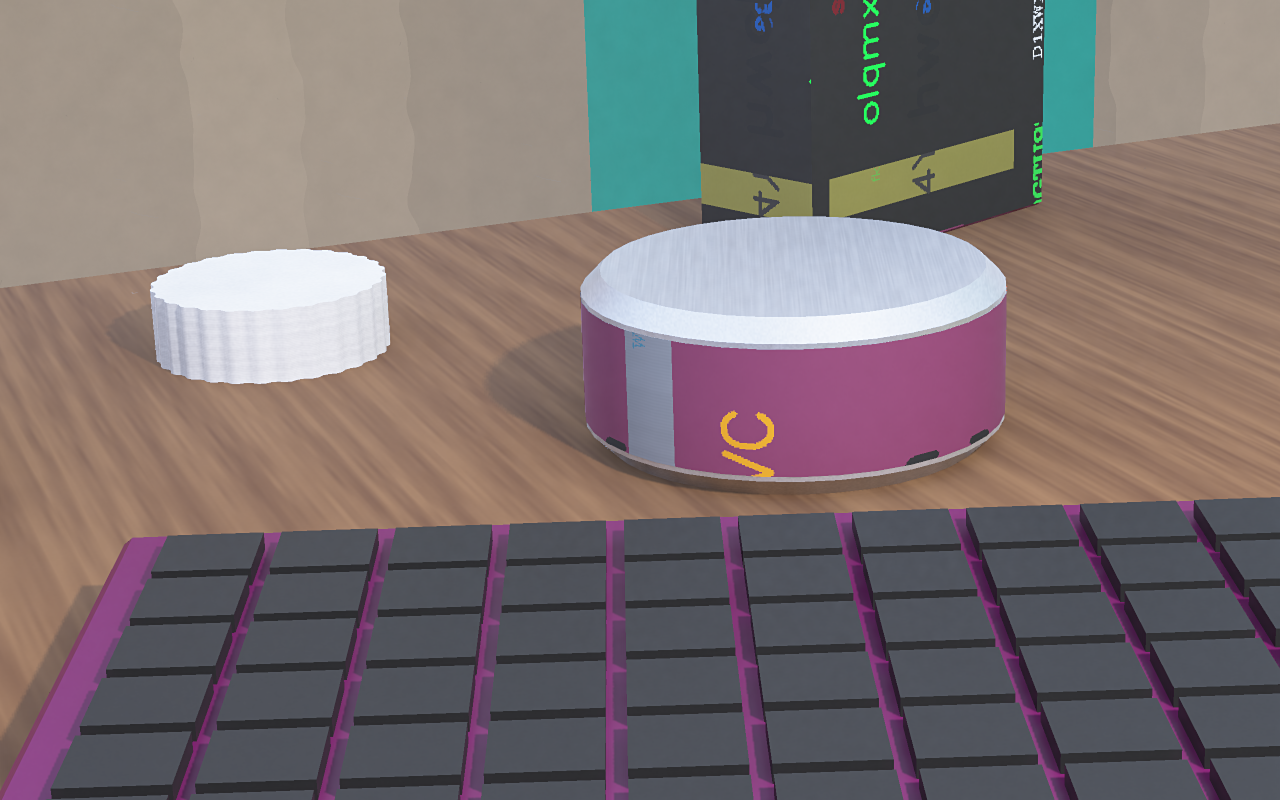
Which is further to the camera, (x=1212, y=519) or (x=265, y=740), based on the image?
(x=1212, y=519)

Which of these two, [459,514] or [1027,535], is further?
[459,514]

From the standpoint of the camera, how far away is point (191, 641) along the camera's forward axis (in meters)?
0.374

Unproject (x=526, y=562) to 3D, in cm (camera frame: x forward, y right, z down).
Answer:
(40.2, -1.8, 2.6)

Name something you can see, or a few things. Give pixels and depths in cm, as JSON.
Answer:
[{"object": "cap", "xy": [270, 316], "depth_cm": 54.8}]

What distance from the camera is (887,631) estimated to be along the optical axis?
1.211 feet

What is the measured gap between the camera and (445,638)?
37.2 centimetres

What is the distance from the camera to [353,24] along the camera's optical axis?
3.782 m

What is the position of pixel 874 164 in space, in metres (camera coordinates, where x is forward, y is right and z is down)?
(0.631, 0.059, -0.059)

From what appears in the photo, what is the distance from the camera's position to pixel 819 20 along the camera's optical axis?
605mm

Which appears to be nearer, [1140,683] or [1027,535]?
[1140,683]

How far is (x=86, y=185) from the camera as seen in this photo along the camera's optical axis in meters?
3.754

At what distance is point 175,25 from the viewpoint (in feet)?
12.194

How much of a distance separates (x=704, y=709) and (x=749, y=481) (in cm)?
12.7

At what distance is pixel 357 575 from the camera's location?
39.7cm

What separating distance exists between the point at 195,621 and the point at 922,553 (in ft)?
0.375

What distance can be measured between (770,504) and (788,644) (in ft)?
0.345

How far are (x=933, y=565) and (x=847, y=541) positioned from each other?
0.074 ft
